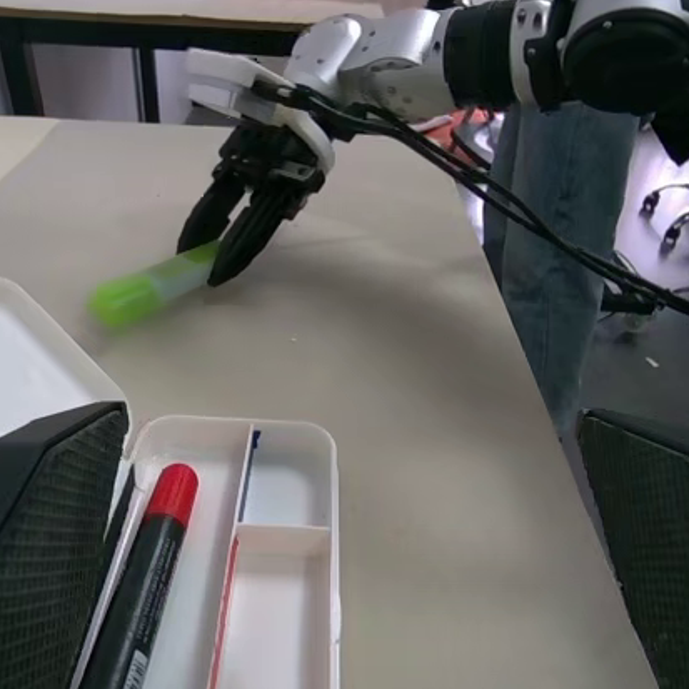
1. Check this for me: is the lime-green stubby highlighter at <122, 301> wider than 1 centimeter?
Yes.
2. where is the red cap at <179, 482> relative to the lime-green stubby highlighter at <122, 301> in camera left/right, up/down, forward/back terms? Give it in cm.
right by 5.4 / down by 8.9 / back by 10.8
